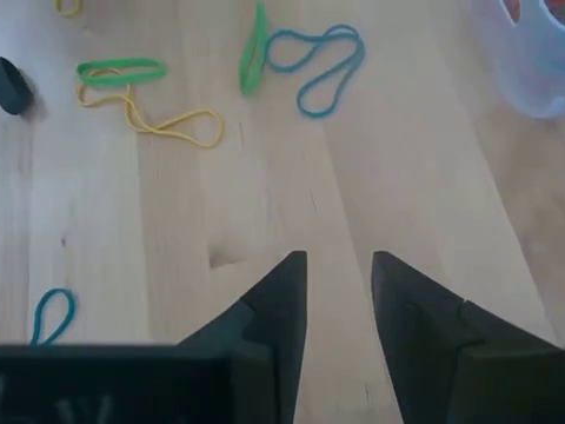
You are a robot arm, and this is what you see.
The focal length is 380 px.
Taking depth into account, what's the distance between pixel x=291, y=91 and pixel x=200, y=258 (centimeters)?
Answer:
13.6 centimeters
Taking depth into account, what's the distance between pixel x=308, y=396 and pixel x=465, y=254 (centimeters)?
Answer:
12.2 centimeters
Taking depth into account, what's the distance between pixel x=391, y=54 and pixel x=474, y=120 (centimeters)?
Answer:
7.6 centimeters
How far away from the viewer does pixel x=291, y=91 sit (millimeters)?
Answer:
It's about 280 millimeters away.
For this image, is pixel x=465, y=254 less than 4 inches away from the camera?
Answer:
no
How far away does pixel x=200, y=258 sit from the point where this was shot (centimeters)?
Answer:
Approximately 25.8 centimeters.
